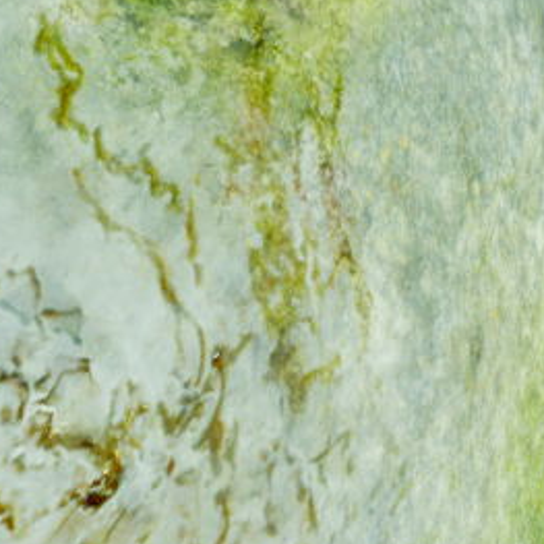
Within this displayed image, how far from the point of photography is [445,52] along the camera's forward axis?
146 inches

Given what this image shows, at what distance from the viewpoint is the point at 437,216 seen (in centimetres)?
352

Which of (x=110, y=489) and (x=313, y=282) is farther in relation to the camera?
(x=313, y=282)

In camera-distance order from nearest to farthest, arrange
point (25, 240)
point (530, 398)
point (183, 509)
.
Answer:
point (25, 240) < point (183, 509) < point (530, 398)

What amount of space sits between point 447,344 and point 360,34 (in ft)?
5.21

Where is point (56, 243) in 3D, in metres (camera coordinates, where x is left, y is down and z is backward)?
(0.71, -0.10, -2.09)

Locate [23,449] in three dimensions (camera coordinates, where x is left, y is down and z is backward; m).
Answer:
(0.78, 0.55, -2.03)

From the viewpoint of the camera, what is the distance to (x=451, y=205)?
11.9 feet

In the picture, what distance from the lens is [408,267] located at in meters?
3.32

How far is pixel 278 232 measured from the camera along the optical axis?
2.69 meters

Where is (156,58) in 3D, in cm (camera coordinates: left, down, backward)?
(43, -79, -235)

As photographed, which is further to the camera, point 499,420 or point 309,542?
point 499,420

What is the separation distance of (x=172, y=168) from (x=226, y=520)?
1.28m

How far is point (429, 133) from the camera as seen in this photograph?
3.48 metres

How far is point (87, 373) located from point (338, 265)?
1.23 m

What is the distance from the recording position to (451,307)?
11.9 ft

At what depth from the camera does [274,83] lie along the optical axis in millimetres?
2681

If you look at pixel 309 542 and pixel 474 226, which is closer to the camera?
pixel 309 542

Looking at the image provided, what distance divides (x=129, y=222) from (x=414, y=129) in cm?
170

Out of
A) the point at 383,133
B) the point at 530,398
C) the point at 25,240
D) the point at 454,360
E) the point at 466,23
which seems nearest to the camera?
the point at 25,240

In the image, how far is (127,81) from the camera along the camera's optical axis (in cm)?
228

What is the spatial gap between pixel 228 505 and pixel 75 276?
40.5 inches

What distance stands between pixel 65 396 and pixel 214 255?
2.46 ft
